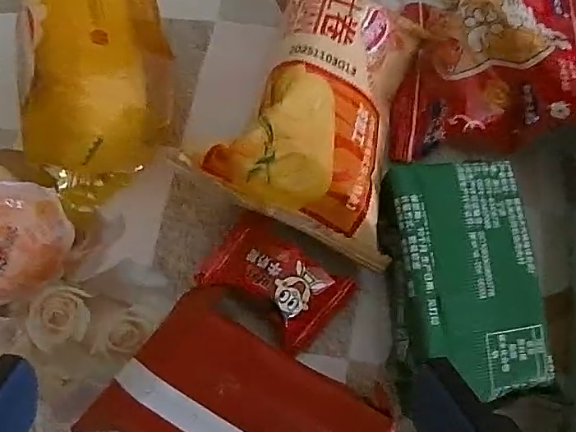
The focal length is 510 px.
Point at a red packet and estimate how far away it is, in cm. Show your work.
Location: (258, 263)
Edge pixels: (222, 243), (328, 321)
Size in the image = √((328 − 222)² + (321 − 243)²) = 132 px
Actual size ≈ 3.9 cm
Distance from the camera = focal length × actual size ÷ size in the image = 510 × 3.9 ÷ 132 = 15.1 cm
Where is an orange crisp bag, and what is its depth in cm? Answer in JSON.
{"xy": [308, 163], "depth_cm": 13.2}
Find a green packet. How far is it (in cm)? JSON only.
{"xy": [463, 282], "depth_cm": 12.5}
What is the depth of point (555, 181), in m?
0.16
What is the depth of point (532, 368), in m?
0.11
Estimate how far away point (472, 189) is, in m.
0.13
